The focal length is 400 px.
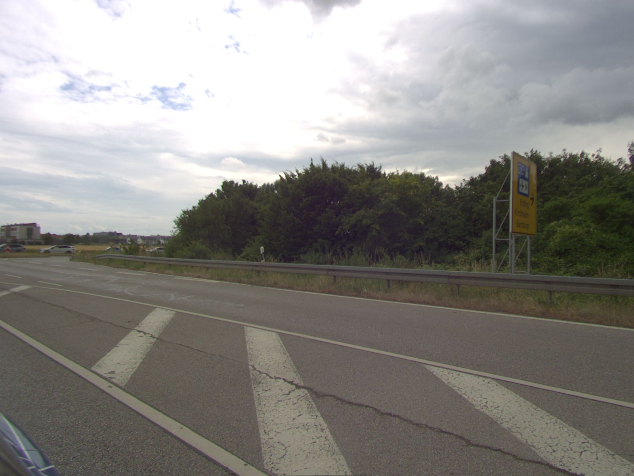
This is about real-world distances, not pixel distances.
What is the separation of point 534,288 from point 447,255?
11.4 meters

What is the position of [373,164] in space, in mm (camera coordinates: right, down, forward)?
(3932, -5001, 27392)

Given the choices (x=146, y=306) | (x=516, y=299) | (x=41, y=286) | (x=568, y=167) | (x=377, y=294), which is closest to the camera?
(x=516, y=299)

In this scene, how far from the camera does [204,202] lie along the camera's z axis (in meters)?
37.0

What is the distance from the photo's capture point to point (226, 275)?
15844 mm

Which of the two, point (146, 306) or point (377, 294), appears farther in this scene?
point (377, 294)

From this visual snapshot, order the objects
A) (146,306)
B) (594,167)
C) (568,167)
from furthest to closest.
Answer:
(568,167) → (594,167) → (146,306)

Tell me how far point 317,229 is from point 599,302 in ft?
47.9

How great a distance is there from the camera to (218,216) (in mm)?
32236

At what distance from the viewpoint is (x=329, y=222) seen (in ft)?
71.6

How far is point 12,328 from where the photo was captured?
7112mm

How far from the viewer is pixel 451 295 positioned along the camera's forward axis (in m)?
9.33

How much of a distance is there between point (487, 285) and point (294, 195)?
15.6 meters

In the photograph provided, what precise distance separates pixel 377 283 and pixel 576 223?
10.1m

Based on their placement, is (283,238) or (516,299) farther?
(283,238)

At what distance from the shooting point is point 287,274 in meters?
14.3

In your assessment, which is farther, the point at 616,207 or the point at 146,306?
the point at 616,207

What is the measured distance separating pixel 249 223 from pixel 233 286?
2190 cm

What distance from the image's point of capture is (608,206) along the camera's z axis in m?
15.6

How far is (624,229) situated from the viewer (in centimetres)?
1538

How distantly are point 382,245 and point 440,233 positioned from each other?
120 inches

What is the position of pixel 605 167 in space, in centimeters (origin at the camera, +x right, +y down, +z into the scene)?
(1399, -329, 1881)

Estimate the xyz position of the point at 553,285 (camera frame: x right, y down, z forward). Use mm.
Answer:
(4806, 942, 7908)
